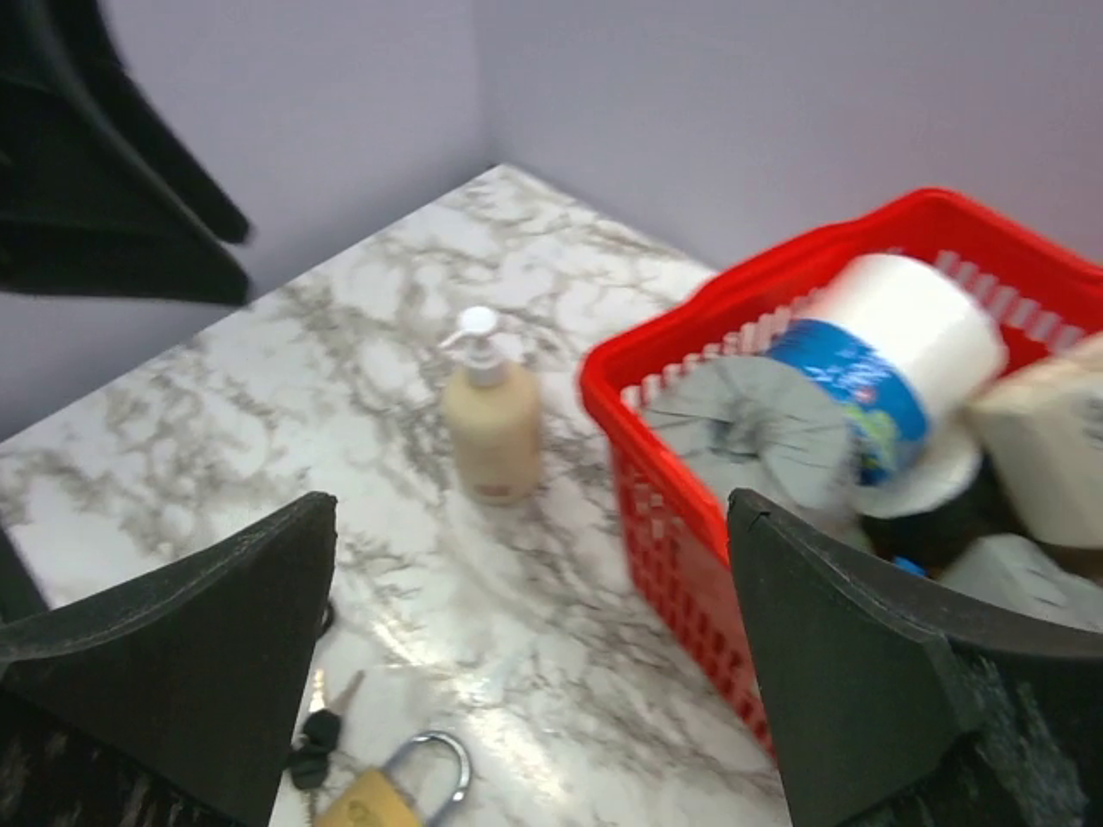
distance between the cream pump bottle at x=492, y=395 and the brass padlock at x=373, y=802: 28 centimetres
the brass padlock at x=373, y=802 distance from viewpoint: 44 centimetres
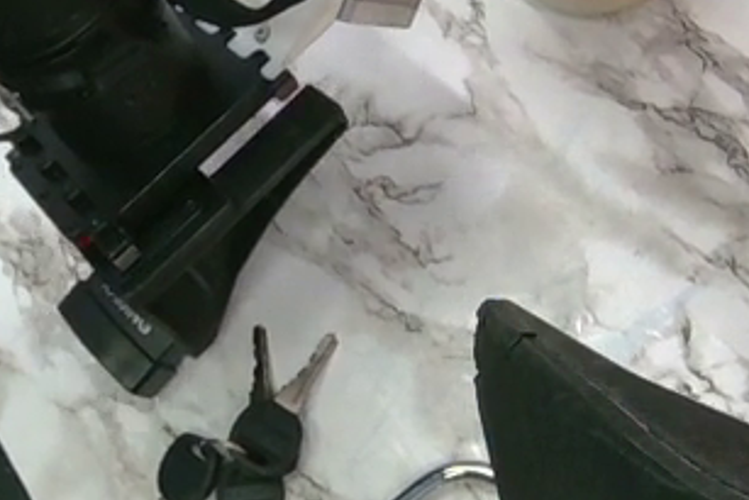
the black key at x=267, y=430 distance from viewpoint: 37 centimetres
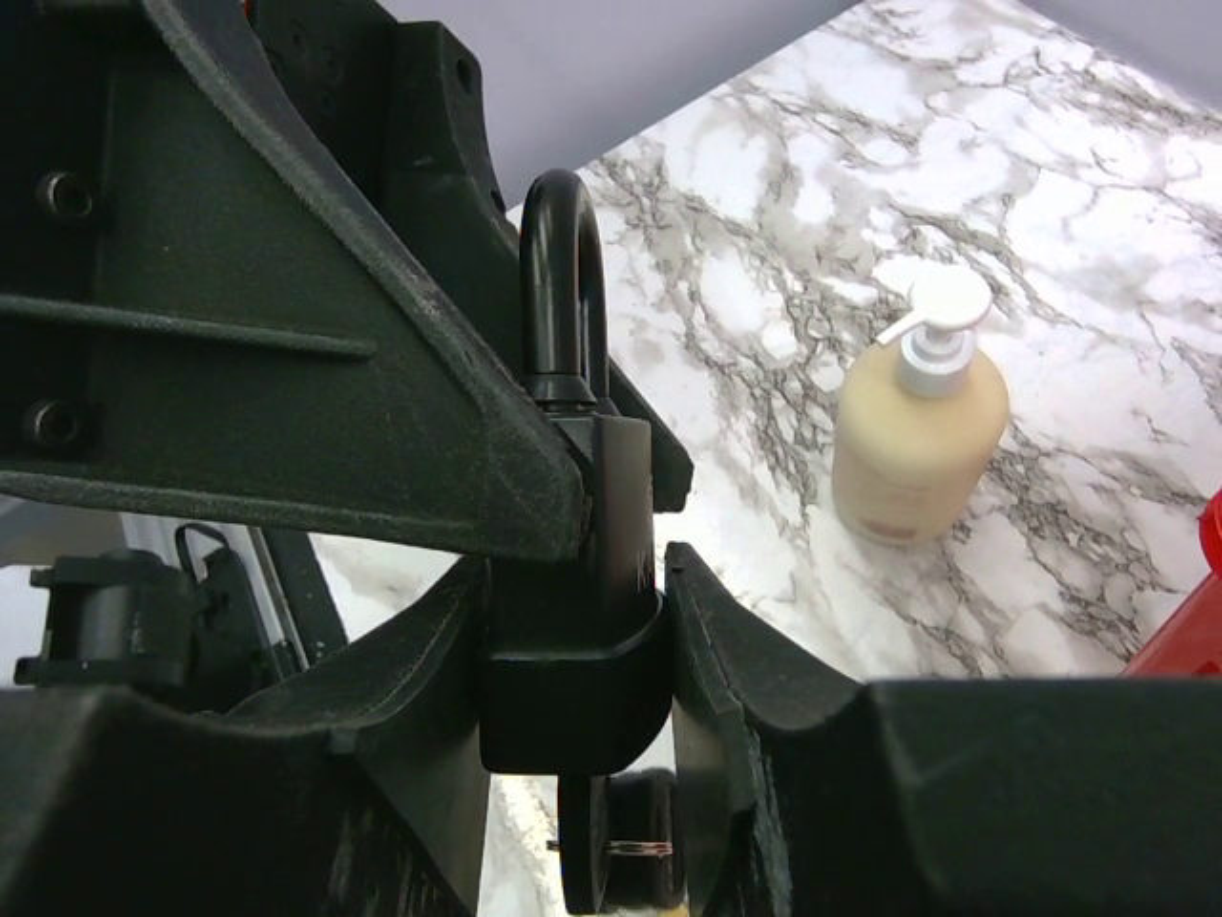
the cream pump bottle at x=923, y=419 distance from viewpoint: 34 centimetres
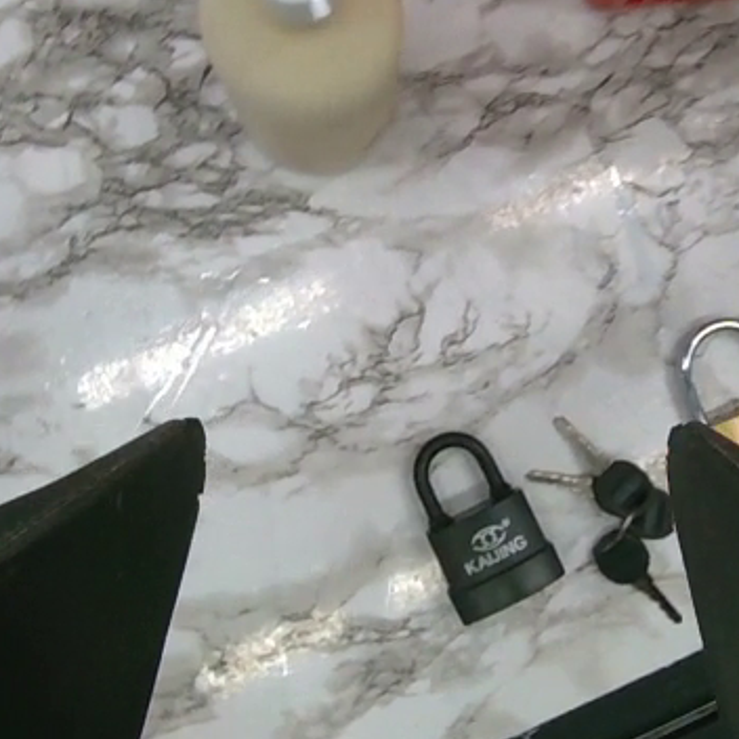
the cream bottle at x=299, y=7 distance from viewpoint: 27 centimetres
